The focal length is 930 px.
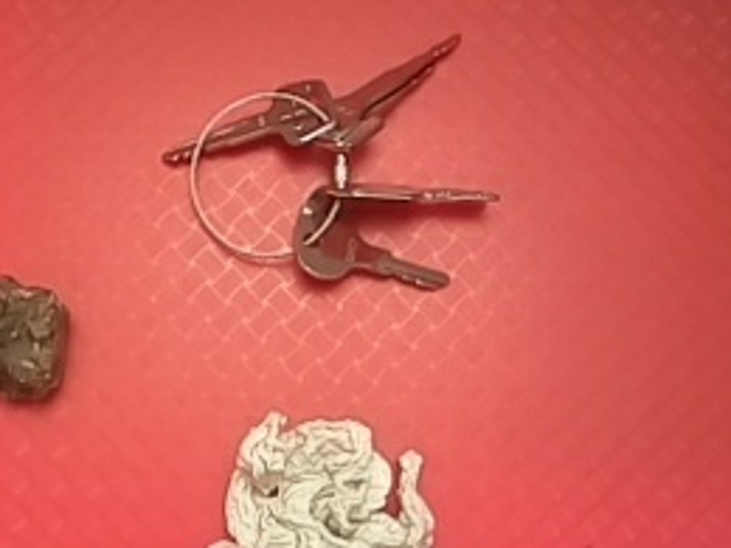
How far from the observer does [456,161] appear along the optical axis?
315 mm

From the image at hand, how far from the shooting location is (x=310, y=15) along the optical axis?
32.0cm

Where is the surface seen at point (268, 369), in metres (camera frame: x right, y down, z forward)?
(-0.030, 0.030, 0.293)

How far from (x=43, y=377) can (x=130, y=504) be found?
0.048 metres

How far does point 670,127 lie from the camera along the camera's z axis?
327 millimetres

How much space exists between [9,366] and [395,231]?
12.9 cm

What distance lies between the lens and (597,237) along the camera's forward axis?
31.5cm

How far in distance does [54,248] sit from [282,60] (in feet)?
0.319

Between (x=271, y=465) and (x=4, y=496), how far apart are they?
8.9 centimetres

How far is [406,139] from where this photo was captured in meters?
0.315

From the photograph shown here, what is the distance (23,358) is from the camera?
0.893ft

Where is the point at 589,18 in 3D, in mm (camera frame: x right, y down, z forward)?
(74, -85, 332)

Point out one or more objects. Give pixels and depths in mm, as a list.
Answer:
- crumpled white tissue wad [335, 535]: 255 mm
- rock [18, 341]: 273 mm

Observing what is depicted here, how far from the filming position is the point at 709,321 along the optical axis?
314 millimetres

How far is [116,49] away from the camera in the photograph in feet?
1.018

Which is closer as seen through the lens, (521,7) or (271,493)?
(271,493)

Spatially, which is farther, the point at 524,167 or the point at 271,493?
the point at 524,167
